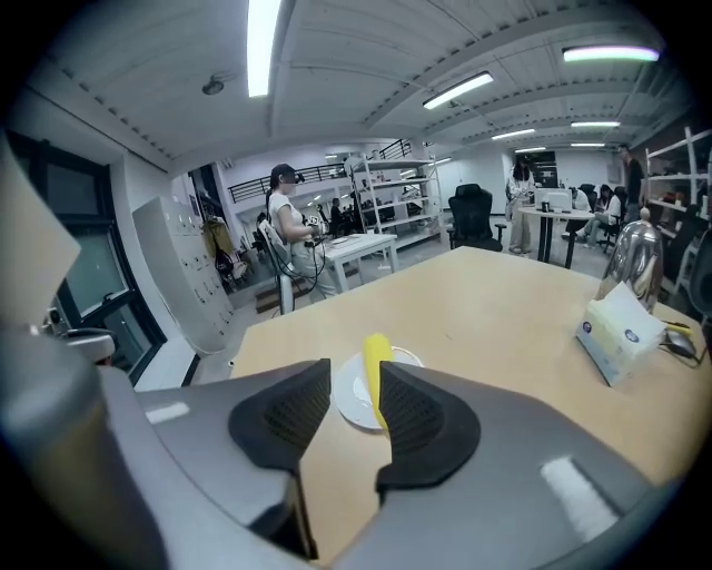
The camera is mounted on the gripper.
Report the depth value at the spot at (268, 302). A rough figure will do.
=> About 8 ft.
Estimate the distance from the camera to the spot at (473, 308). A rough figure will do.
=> Around 1 ft.
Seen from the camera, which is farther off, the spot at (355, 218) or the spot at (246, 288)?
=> That would be the spot at (355, 218).
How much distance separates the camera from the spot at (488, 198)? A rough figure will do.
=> Maybe 5 ft.
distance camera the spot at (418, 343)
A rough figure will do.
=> Its depth is about 1 ft.
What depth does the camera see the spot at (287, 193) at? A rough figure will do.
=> It's roughly 4 ft from the lens.
